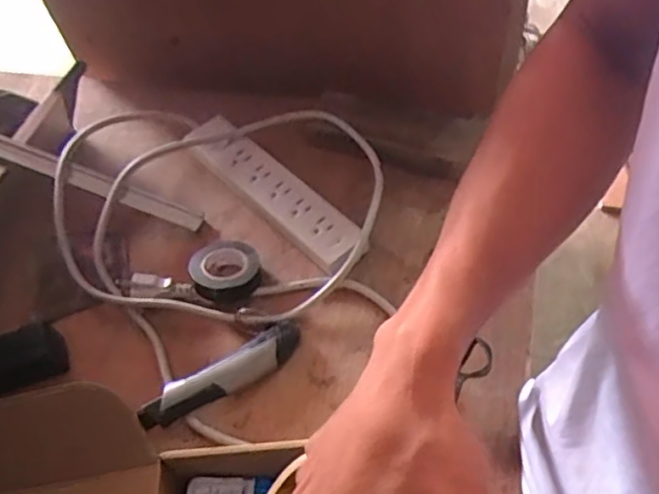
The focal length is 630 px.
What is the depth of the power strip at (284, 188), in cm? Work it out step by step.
Endpoints: (201, 125), (347, 254)
Real size ≈ 19.4 cm
Apparent size = √((347 − 201)² + (254 − 125)²) = 195 px
Depth = focal length × real size / apparent size = 630 × 19.4 / 195 = 62.7 cm
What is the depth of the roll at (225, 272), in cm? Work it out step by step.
Endpoints: (187, 271), (263, 271)
Real size ≈ 7.0 cm
Apparent size = 263 − 187 = 76 px
Depth = focal length × real size / apparent size = 630 × 7.0 / 76 = 58.0 cm
